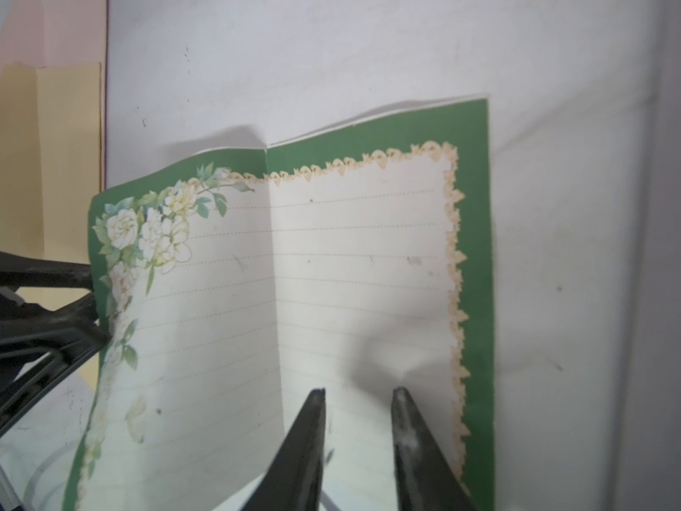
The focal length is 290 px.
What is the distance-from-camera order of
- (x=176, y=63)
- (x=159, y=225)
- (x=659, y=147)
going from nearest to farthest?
(x=659, y=147) < (x=159, y=225) < (x=176, y=63)

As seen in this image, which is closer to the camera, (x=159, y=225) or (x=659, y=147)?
(x=659, y=147)

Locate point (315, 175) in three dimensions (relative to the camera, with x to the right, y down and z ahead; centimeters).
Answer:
(-0.9, -2.8, 10.8)

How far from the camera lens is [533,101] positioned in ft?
0.228

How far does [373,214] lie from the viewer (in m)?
0.097

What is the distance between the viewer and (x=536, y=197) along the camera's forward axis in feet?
0.235

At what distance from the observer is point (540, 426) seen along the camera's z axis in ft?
0.252

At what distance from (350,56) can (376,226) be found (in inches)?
2.14

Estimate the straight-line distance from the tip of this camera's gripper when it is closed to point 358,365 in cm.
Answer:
1.4

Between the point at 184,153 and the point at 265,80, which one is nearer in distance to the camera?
the point at 265,80

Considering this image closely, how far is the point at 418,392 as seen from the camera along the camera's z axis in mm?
95

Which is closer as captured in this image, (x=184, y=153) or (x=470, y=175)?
(x=470, y=175)

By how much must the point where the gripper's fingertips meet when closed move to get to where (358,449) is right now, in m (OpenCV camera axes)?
(0.001, 0.020, 0.013)

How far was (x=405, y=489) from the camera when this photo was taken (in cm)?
7.6

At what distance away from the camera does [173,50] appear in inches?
5.75

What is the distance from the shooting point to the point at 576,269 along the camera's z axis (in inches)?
2.70

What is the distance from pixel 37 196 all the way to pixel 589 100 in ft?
1.203

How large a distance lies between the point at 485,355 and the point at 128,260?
0.408ft

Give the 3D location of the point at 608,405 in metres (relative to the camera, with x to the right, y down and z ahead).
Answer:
(0.067, 0.035, 0.068)

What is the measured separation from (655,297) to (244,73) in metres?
0.151

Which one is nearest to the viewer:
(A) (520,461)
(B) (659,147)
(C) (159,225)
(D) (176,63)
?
(B) (659,147)

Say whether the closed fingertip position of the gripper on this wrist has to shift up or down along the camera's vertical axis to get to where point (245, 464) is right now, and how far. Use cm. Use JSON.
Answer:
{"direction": "down", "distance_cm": 2.3}

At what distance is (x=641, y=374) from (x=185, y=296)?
131 mm

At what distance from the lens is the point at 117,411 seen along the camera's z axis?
0.097 meters

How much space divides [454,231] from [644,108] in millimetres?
48

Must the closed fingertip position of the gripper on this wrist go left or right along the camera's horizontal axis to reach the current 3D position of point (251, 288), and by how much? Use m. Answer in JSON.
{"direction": "left", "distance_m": 0.040}

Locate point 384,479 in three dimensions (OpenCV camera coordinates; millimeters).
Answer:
(16, 75, 105)
